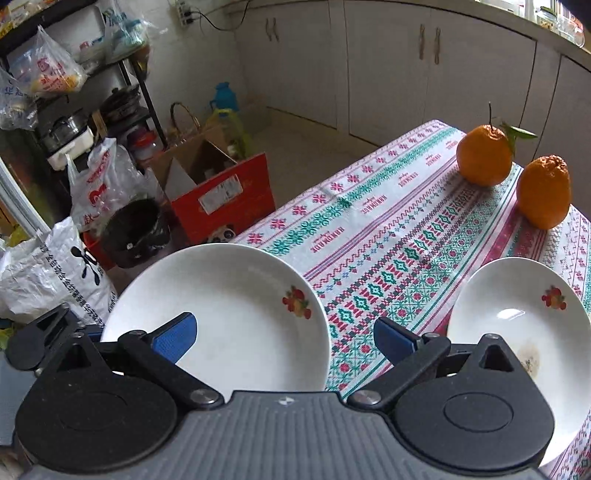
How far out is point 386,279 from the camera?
0.231 m

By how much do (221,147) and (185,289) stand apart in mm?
877

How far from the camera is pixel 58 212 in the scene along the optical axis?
921 millimetres

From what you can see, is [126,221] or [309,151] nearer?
[126,221]

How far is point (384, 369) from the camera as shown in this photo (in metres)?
0.182

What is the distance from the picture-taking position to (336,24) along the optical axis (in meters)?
0.837

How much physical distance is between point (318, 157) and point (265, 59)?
2.241ft

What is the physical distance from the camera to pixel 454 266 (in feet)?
0.745

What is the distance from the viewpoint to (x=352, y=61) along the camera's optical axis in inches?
36.75

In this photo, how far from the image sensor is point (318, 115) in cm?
132.0

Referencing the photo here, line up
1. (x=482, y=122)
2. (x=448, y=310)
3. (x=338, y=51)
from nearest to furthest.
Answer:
(x=448, y=310), (x=482, y=122), (x=338, y=51)

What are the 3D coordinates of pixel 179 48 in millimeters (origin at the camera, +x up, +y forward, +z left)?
(1166, 1152, 604)

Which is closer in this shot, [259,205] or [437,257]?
[437,257]

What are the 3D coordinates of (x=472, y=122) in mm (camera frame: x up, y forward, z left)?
(462, 726, -657)

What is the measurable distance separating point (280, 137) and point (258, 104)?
27.9 cm

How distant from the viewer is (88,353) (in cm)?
6.4

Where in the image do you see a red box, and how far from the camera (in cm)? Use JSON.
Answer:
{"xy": [225, 196], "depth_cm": 77.2}

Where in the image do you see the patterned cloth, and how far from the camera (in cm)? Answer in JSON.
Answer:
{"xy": [388, 228], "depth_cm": 26.2}

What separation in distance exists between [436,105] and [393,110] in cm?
20.7
